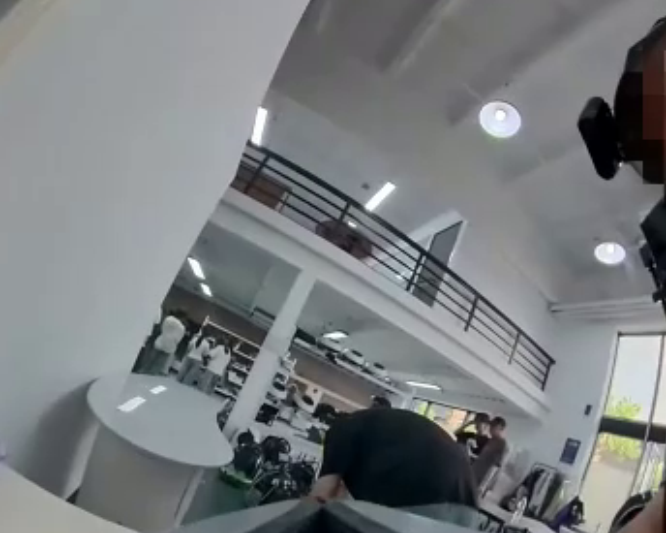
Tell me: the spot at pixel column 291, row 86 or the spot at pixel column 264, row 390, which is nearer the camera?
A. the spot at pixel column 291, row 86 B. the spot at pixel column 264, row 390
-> B
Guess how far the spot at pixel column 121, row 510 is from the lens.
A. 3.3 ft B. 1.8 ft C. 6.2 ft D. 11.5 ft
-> B
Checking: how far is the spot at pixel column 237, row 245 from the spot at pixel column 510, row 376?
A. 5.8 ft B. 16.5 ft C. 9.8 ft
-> B
